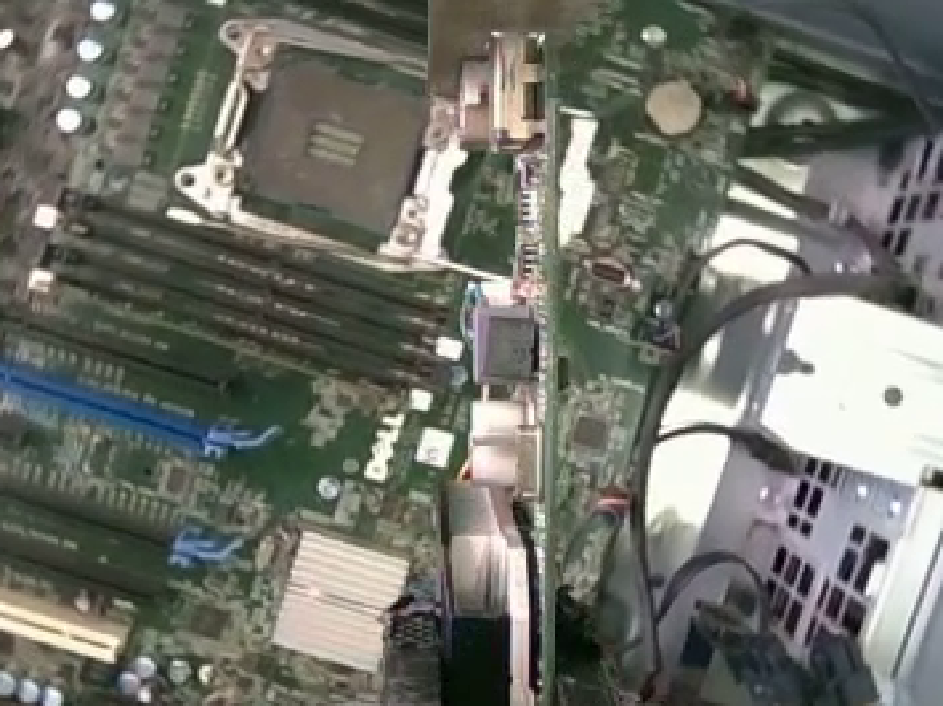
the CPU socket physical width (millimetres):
86
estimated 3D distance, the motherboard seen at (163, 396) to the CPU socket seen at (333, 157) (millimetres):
107
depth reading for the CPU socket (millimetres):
379
